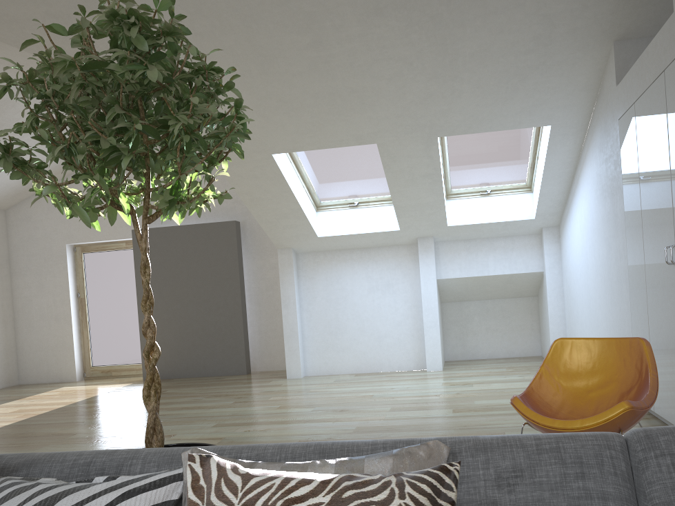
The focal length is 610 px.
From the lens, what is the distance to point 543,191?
22.1 ft

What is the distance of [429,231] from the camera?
25.1 feet

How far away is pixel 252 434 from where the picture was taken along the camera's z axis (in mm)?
4797

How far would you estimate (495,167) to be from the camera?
701 centimetres

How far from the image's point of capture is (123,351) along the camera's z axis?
9878 millimetres

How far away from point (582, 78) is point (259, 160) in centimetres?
312

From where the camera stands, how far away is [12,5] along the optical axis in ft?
15.2

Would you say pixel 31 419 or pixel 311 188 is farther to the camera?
pixel 311 188

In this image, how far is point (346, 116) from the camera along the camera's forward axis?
5.63 meters

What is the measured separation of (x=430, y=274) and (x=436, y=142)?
88.6 inches

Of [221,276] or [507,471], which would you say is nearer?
[507,471]

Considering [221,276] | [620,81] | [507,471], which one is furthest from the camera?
[221,276]

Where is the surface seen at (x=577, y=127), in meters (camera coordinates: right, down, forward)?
(2.24, -1.17, 5.68)

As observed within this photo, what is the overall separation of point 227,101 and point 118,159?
46cm

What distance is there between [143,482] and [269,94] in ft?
14.5

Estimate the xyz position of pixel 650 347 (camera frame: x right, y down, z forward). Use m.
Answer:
(1.60, 0.48, 2.99)

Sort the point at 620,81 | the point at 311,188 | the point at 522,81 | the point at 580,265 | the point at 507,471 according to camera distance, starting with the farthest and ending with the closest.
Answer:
the point at 311,188 > the point at 580,265 > the point at 522,81 > the point at 620,81 > the point at 507,471

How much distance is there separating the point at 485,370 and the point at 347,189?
279cm

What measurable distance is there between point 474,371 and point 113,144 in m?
6.23

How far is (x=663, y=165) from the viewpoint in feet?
12.1

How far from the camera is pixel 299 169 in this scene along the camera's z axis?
7085 millimetres

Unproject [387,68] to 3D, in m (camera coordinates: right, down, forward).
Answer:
(0.41, -1.48, 5.06)

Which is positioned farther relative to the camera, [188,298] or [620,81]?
[188,298]
